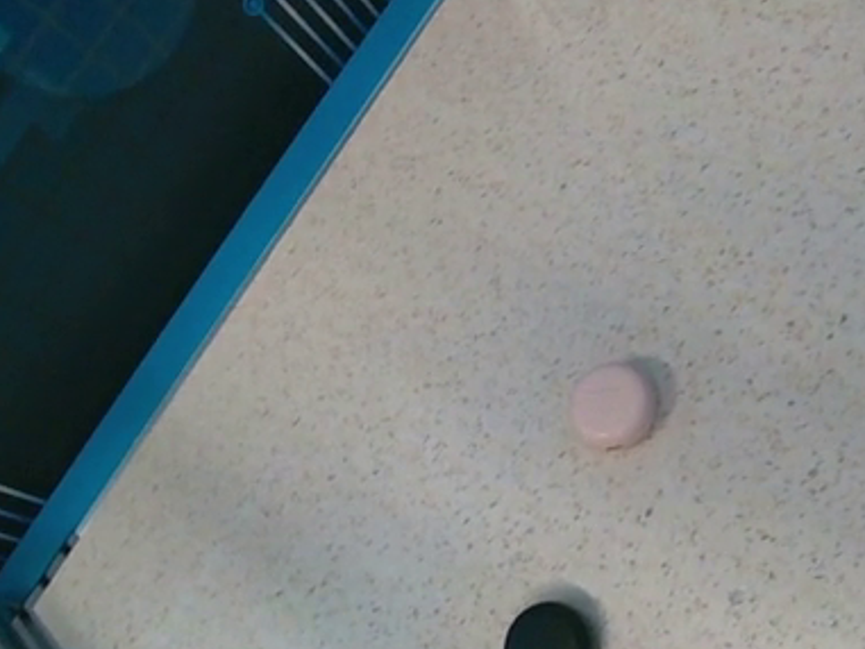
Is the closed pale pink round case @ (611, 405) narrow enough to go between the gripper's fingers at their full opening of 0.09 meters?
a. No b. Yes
b
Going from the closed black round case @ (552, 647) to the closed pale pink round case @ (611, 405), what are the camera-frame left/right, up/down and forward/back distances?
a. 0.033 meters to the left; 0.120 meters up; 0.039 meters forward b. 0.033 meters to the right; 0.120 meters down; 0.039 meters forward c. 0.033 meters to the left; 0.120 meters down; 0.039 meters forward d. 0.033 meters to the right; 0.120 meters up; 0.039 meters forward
d
